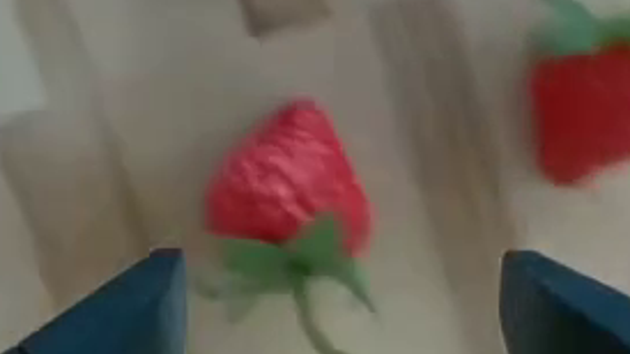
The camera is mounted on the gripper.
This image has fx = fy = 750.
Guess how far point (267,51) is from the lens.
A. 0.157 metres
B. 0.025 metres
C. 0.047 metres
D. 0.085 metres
A
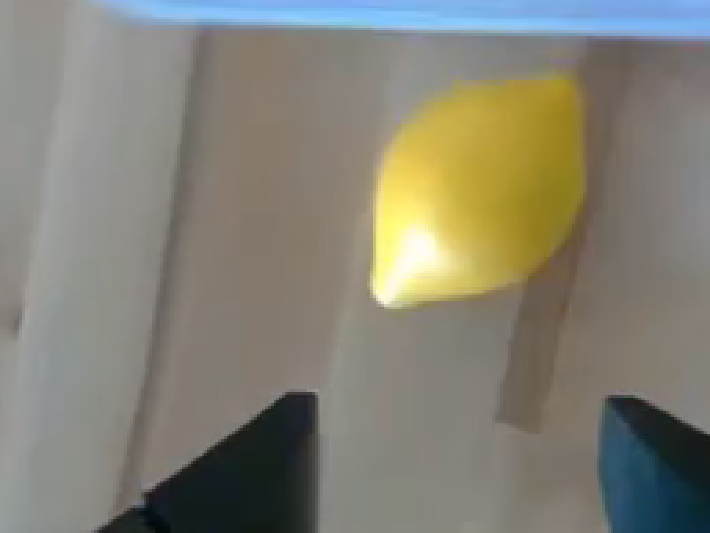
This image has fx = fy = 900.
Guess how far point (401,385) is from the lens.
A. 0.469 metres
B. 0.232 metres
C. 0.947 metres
B
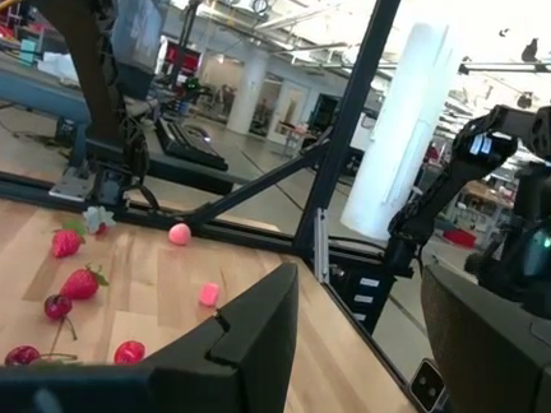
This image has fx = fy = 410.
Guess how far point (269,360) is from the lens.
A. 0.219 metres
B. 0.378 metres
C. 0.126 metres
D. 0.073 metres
D
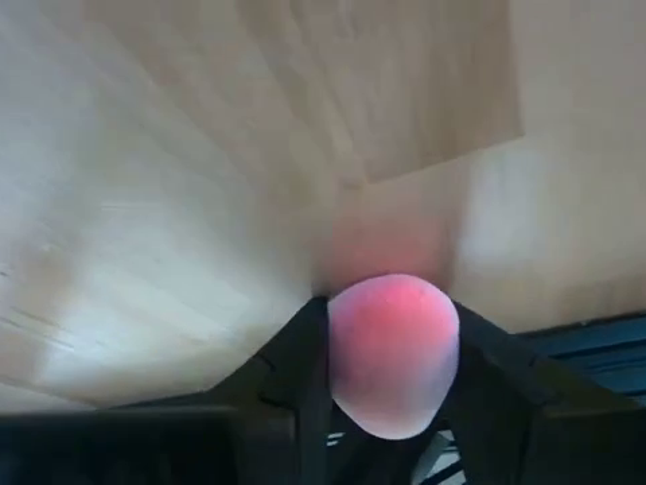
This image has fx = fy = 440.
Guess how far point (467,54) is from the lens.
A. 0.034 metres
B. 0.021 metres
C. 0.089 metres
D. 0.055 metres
D
